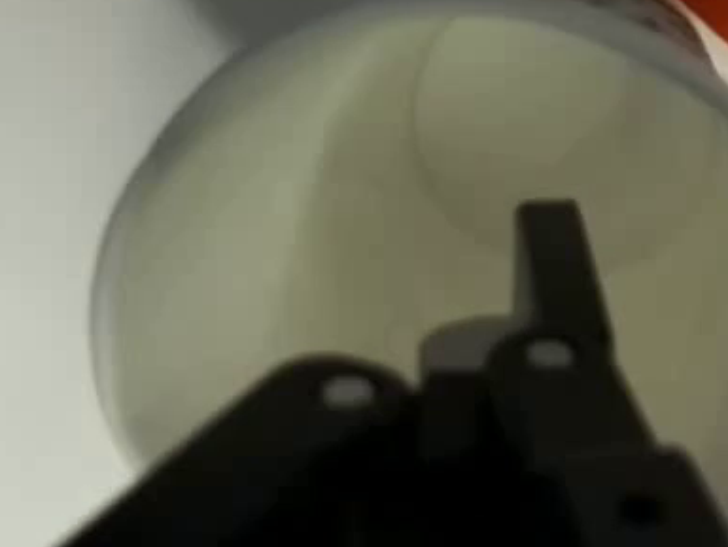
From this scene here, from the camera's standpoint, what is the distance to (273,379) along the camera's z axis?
0.123m

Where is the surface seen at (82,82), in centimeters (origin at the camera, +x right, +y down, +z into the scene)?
(-5.7, -3.9, 28.4)

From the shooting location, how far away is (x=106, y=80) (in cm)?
28.3

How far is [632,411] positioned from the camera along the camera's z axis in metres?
0.120

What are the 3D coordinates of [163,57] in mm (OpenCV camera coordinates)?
(-41, -44, 281)

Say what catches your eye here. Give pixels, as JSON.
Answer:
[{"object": "cup", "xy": [358, 195]}]

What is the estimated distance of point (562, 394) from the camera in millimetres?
122

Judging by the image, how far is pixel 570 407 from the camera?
0.119 meters

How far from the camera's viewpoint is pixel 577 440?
0.371 ft

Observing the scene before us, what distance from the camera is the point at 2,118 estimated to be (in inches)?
11.36

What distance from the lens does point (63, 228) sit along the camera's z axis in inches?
11.69
